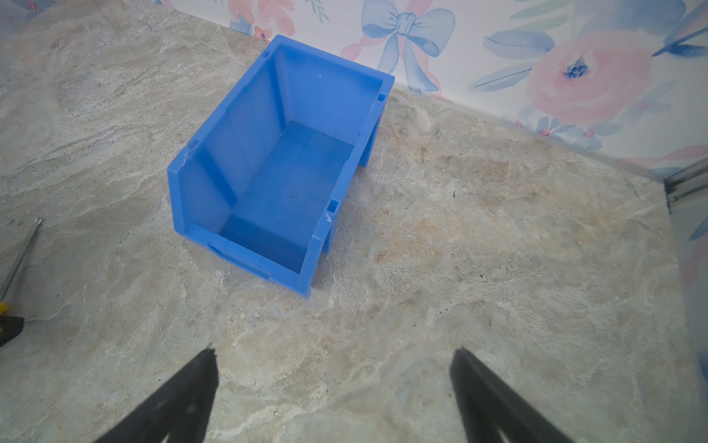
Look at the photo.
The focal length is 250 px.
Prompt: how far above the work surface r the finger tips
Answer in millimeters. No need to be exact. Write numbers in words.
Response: One hundred ninety-eight millimetres

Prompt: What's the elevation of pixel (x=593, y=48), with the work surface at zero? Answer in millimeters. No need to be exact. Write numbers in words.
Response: One hundred nine millimetres

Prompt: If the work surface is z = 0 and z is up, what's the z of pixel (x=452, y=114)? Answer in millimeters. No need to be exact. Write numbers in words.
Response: Zero millimetres

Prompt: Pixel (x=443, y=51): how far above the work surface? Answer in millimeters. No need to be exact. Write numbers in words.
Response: Fifty-five millimetres

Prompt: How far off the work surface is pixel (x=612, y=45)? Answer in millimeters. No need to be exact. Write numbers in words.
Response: One hundred seventeen millimetres

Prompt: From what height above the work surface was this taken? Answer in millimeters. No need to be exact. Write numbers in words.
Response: Three hundred five millimetres

